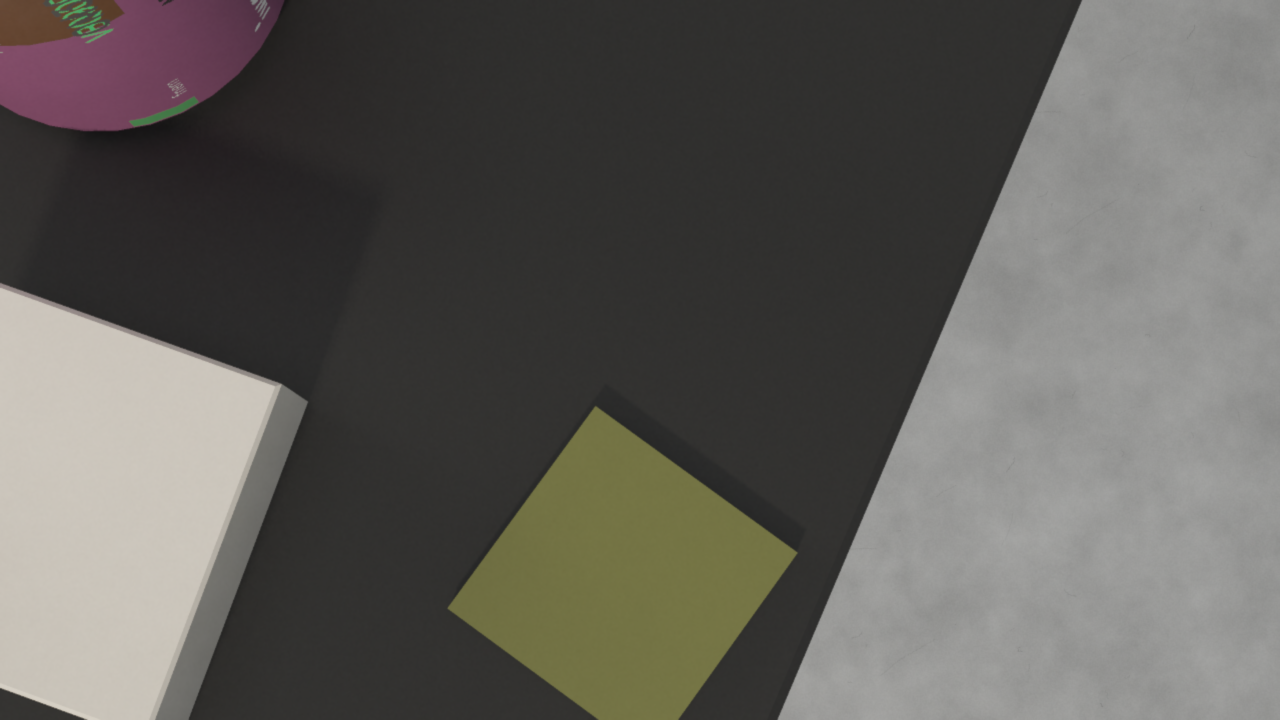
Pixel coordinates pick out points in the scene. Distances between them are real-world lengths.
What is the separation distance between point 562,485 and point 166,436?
0.075 meters

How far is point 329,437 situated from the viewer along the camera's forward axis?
0.433 meters

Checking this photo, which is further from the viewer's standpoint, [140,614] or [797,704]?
[797,704]

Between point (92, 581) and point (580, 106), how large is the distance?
129 mm

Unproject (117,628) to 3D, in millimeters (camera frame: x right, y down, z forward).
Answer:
(-90, 46, 395)

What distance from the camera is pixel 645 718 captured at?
0.424 m

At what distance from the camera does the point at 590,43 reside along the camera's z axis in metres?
0.442

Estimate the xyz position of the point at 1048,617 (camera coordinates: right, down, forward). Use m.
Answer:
(0.238, 0.150, 1.330)

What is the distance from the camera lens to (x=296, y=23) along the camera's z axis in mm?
442

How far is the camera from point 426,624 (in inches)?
16.90

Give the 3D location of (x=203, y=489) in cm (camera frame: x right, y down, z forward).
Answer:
(-7.6, 2.3, 39.8)

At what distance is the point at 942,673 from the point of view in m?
1.327

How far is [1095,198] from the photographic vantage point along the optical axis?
1359 millimetres

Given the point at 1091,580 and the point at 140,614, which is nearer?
the point at 140,614

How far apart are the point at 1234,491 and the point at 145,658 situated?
1040 mm

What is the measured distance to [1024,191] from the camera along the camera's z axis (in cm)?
135.9

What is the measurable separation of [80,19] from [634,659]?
154 millimetres

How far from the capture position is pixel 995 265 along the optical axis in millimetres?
1354

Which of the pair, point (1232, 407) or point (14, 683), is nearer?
point (14, 683)

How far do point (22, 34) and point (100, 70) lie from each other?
0.029m

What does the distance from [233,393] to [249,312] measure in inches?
1.55
